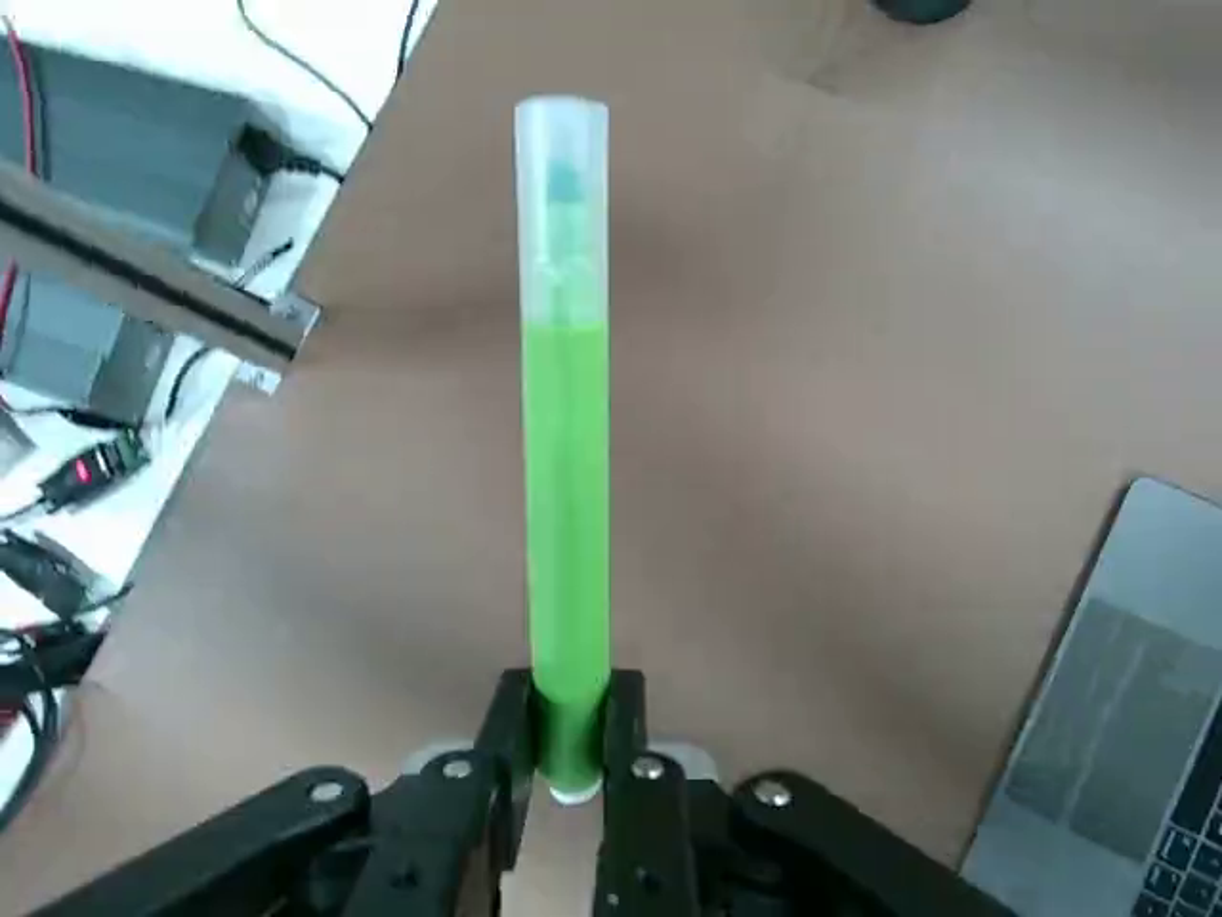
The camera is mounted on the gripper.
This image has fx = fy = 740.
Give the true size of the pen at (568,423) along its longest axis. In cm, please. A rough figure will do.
Around 13 centimeters long.
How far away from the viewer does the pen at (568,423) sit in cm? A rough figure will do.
It's about 13 centimeters away.
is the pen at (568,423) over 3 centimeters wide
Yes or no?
no
